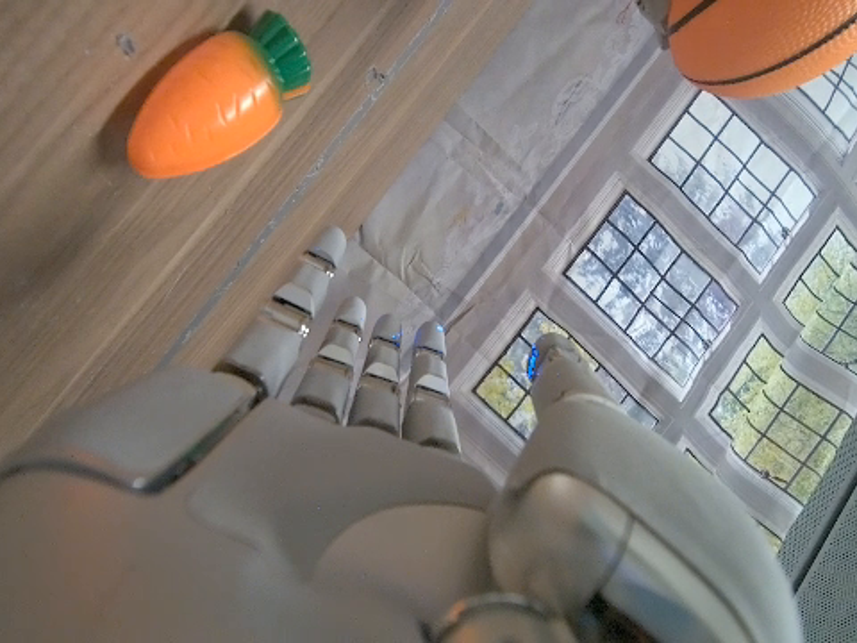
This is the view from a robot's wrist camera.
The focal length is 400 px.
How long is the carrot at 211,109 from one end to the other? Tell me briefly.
Around 9.1 cm long.
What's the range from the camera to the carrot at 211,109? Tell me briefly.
About 16.6 cm.
